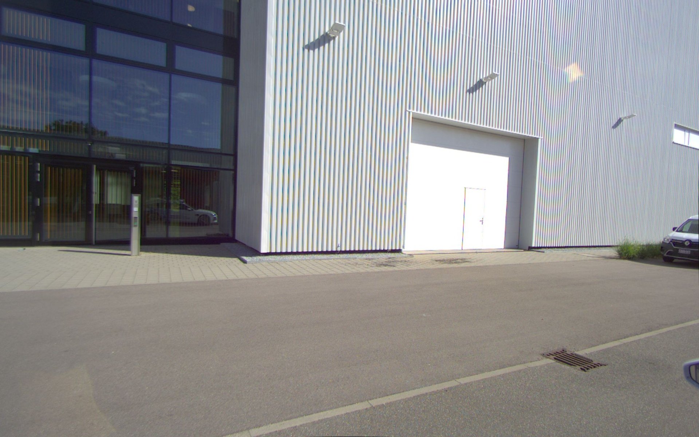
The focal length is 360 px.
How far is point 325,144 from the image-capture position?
10067mm

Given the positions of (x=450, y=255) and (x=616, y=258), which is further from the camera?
(x=616, y=258)

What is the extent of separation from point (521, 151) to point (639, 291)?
8522 mm

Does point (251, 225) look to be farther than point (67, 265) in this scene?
Yes

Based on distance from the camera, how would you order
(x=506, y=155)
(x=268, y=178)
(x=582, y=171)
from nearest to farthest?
1. (x=268, y=178)
2. (x=506, y=155)
3. (x=582, y=171)

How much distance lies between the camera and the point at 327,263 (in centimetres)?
881

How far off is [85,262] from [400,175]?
8.42m

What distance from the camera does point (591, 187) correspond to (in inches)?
649

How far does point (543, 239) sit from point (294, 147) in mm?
11309

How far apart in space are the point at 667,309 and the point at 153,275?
9.23 metres

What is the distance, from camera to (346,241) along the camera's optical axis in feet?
34.7

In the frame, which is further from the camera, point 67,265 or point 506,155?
point 506,155

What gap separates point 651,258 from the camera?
42.7 ft

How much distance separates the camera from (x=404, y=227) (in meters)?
12.4

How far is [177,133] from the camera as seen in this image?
11.7 m

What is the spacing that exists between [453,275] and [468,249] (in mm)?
4959

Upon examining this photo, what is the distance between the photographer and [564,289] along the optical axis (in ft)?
24.5

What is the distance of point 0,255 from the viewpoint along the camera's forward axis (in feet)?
25.2

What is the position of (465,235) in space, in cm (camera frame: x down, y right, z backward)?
(54, 433, -1376)

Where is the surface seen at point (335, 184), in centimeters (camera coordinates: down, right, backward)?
(-101, -49, -1030)

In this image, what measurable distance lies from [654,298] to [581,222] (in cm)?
1020

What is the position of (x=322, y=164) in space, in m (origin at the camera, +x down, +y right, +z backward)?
(-1.54, -0.84, -10.10)

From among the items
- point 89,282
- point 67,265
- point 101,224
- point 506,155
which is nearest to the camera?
point 89,282
